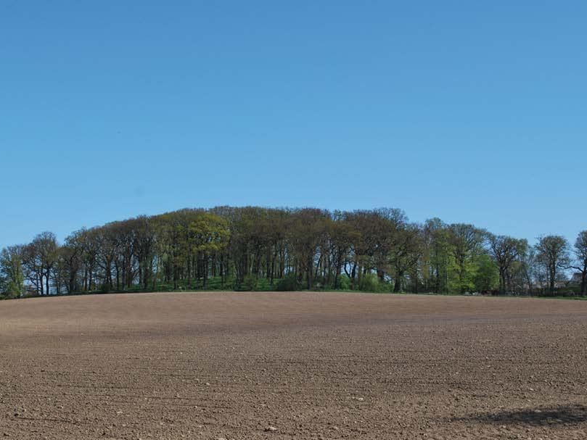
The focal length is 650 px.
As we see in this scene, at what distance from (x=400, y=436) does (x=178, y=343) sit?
655 inches

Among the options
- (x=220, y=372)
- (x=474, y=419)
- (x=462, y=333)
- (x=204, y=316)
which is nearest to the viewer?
(x=474, y=419)

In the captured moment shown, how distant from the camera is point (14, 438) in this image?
36.5 ft

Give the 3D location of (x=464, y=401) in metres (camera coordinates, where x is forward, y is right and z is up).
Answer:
(13.62, 3.59, -3.81)

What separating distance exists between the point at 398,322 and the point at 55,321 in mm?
23516

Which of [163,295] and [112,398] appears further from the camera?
[163,295]

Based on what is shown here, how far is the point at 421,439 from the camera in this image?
10544 millimetres

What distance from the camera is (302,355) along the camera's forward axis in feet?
69.6

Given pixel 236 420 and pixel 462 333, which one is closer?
pixel 236 420

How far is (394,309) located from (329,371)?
36.9 m

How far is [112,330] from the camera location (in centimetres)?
3527

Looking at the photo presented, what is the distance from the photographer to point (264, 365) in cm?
1920

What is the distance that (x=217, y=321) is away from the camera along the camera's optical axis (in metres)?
42.2

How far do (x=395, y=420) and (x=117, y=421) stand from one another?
5.31 metres

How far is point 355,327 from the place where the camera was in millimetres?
33414

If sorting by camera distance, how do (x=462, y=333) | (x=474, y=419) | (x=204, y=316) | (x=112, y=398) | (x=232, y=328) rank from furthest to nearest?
(x=204, y=316), (x=232, y=328), (x=462, y=333), (x=112, y=398), (x=474, y=419)

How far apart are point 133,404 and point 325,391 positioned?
14.3ft

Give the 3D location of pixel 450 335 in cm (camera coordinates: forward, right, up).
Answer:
(2621, 632, -469)

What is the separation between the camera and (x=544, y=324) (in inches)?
1209

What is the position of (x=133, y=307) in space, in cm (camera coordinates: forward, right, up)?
(5955, -1486, -815)

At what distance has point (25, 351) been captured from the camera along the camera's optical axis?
79.9ft

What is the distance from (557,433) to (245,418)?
555cm

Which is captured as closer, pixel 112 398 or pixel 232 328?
pixel 112 398
